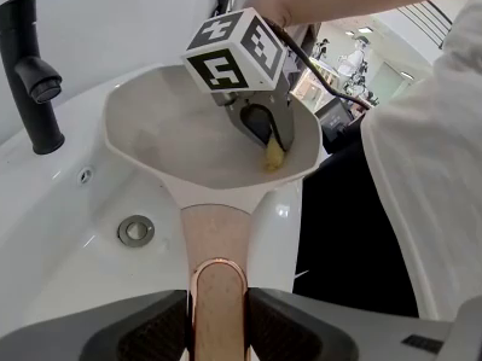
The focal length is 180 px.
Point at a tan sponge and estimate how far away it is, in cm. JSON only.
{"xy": [274, 155], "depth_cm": 26.9}
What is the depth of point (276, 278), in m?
0.19
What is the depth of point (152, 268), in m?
0.26
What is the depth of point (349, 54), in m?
2.25
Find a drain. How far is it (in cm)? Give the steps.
Pixel: (137, 232)
Edges: (117, 231), (154, 231)
Size in the image = 154 - 117 = 37 px
Real size ≈ 6.1 cm
Depth = focal length * real size / size in the image = 180 * 6.1 / 37 = 29.7 cm
